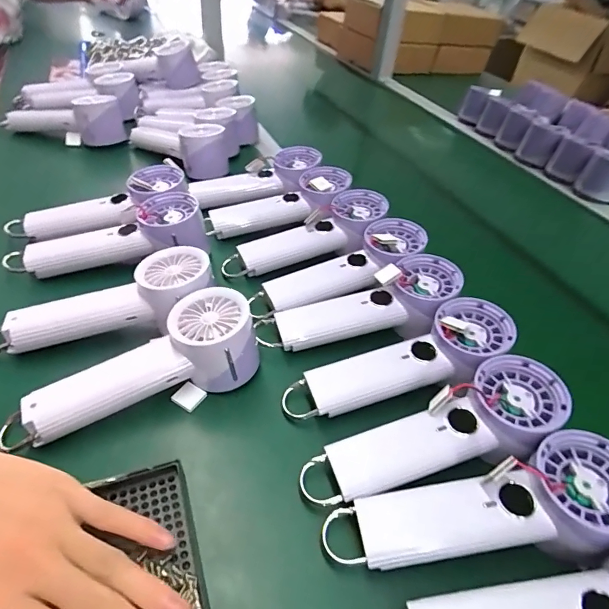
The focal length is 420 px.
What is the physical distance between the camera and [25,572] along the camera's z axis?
205 millimetres

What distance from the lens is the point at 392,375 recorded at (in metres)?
0.340

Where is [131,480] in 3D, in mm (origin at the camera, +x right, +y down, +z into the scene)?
(-113, 115, 274)

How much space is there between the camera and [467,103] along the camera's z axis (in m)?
0.985

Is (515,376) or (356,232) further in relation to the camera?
(356,232)

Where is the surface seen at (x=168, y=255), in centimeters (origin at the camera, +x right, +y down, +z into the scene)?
(-12.3, -4.4, 37.9)

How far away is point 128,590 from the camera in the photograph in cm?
21.7

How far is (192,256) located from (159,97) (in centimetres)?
52.8

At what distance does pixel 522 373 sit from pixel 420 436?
9.8cm

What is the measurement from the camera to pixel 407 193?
68.0 cm

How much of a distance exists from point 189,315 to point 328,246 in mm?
201

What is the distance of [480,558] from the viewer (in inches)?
10.22

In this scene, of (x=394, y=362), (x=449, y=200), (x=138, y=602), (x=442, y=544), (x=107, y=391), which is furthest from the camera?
(x=449, y=200)

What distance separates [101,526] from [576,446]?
29.9 centimetres

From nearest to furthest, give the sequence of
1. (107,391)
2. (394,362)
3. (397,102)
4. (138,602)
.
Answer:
(138,602) < (107,391) < (394,362) < (397,102)

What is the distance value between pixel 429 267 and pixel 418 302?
0.053 meters

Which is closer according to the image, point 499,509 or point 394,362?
point 499,509

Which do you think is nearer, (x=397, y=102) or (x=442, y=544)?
(x=442, y=544)

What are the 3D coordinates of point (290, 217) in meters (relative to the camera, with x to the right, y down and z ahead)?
(-0.017, -0.106, 0.508)

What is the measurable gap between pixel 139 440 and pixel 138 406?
1.01 inches

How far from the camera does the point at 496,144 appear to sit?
33.02 inches

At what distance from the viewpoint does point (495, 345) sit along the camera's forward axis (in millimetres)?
347

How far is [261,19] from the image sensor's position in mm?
1696
